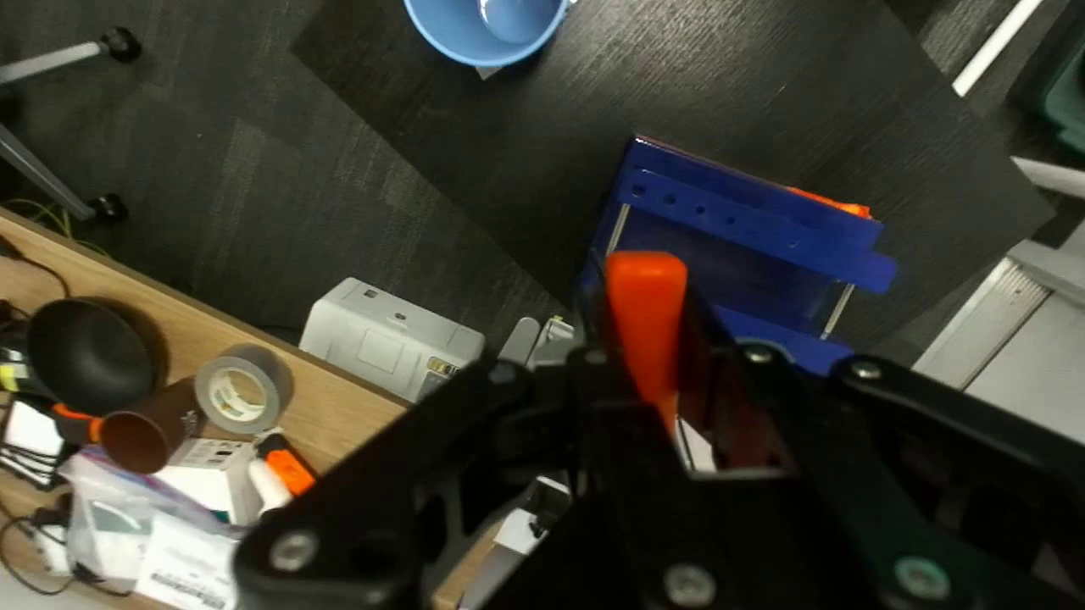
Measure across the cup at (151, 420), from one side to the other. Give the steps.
Real span ≈ 8.6 cm
Edges: (141, 400), (169, 458)
Span in pixels = √((169 − 141)² + (458 − 400)²) = 64 px
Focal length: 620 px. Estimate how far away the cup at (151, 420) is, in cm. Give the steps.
Distance = focal length × real span / span in pixels = 620 × 8.6 / 64 = 83.3 cm
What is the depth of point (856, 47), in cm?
43.9
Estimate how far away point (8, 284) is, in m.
0.874
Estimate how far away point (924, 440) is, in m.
0.111
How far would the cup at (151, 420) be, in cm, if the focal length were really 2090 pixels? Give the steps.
Distance = focal length × real span / span in pixels = 2090 × 8.6 / 64 = 280.8 cm
